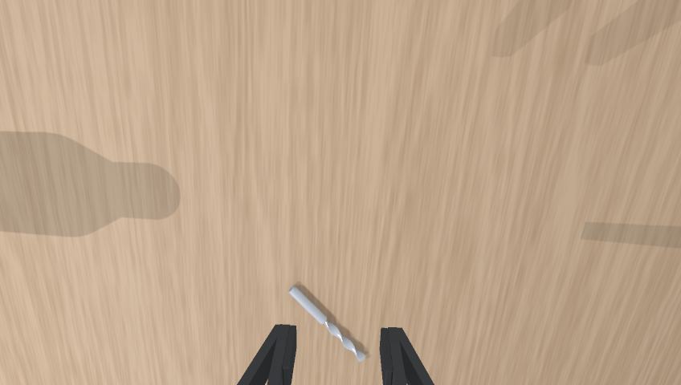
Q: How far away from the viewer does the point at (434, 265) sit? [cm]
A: Roughly 25.5 cm from the viewpoint.
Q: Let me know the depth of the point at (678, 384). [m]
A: Its depth is about 0.273 m.
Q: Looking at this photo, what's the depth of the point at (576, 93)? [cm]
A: It's about 21.5 cm away.
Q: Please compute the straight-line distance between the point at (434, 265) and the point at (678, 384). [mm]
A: 175 mm
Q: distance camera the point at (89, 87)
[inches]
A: I'd estimate 9.1 in.
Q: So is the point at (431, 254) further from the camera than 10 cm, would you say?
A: yes
